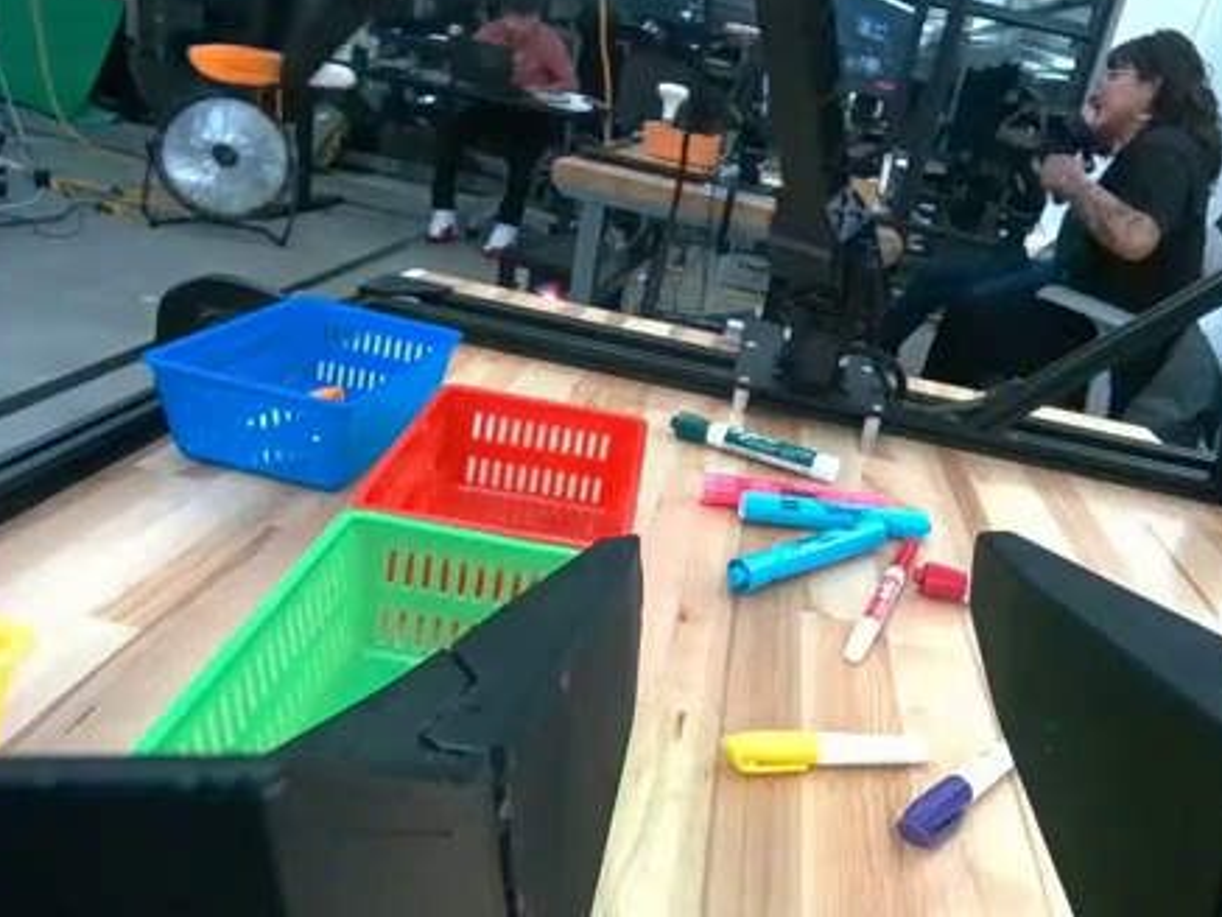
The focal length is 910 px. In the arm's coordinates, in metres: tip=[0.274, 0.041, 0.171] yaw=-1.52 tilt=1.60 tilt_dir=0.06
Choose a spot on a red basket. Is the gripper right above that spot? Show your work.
Red basket: pixel (507, 465)
Going straight down, the gripper lands: below the image
Gap right in the image ~ -0.119 m
Gap up in the image ~ 0.379 m
Image right, in the arm's axes = (cos(yaw), sin(yaw)) = (cos(-1.52), sin(-1.52)) = (0.051, -0.999)
Image up, in the arm's axes = (-sin(yaw), cos(yaw)) = (0.999, 0.051)
Move = gap right * image right + gap up * image up = -0.119 * (0.051, -0.999) + 0.379 * (0.999, 0.051) = (0.373, 0.138) m
New position = tip + move = (0.274, 0.041) + (0.373, 0.138) = (0.647, 0.179) m
Length of the move = sqrt(0.373**2 + 0.138**2) = 0.398 m
Lined up (within 0.02 m)? 0.398 >= 0.02, so no
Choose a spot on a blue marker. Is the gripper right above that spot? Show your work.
Blue marker: pixel (817, 552)
Going straight down, the gripper lands: below the image
Gap right in the image ~ 0.059 m
Gap up in the image ~ 0.352 m
Image right, in the arm's axes = (cos(yaw), sin(yaw)) = (cos(-1.52), sin(-1.52)) = (0.051, -0.999)
Image up, in the arm's axes = (-sin(yaw), cos(yaw)) = (0.999, 0.051)
Move = gap right * image right + gap up * image up = 0.059 * (0.051, -0.999) + 0.352 * (0.999, 0.051) = (0.355, -0.041) m
New position = tip + move = (0.274, 0.041) + (0.355, -0.041) = (0.629, 0.000) m
Length of the move = sqrt(0.355**2 + (-0.041)**2) = 0.357 m
Lined up (within 0.02 m)? 0.357 >= 0.02, so no
